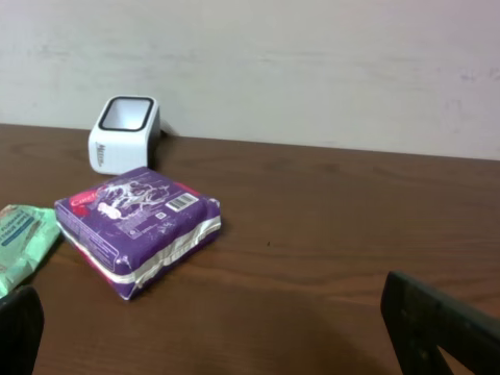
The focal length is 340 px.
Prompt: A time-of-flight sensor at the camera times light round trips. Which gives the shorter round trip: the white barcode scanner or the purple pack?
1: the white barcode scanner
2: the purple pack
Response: 2

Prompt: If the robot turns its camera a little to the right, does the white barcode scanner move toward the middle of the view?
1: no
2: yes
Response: 1

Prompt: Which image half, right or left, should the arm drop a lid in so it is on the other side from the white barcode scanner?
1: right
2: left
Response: 1

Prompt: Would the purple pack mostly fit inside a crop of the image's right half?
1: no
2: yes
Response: 1

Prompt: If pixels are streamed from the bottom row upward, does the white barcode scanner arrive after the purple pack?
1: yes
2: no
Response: 1

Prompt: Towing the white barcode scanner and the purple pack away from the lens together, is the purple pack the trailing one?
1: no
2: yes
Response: 2

